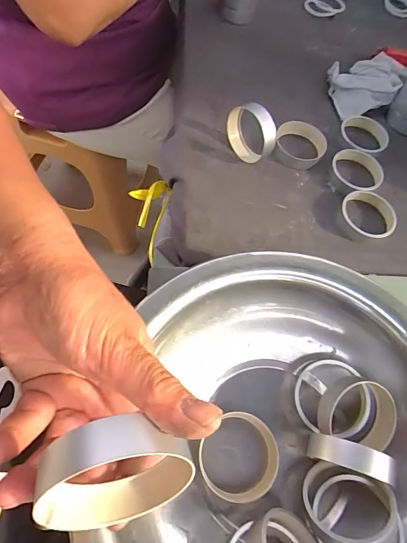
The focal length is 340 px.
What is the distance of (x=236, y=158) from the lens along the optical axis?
43.0 centimetres

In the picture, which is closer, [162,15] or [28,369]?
[28,369]

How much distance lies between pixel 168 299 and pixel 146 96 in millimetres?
483

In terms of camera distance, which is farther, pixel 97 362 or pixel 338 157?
pixel 338 157

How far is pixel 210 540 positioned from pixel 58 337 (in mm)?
216

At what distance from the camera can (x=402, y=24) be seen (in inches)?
21.71

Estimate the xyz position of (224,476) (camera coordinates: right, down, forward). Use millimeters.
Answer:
(18, 171, 289)

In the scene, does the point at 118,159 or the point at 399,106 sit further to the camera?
the point at 118,159

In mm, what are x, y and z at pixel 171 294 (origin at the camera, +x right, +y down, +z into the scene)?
(-26, 19, 286)

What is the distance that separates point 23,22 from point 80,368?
0.575 meters

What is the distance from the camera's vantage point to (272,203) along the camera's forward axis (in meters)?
0.407

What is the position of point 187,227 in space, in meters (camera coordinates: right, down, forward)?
(-0.018, -0.050, 0.387)

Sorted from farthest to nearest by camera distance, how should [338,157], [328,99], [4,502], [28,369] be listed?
[328,99]
[338,157]
[28,369]
[4,502]

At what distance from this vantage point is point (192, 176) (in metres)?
0.416

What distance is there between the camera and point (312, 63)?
1.658ft

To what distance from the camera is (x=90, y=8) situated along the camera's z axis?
0.373m

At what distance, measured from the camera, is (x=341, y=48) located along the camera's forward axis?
0.534 m

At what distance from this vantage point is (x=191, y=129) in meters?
0.444

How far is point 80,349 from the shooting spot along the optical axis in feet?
0.518

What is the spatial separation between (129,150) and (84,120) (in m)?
0.106

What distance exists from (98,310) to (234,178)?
11.86 inches

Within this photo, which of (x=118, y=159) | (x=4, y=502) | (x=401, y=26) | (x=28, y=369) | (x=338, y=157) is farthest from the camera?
(x=118, y=159)

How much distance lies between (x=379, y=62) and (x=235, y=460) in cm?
53.2
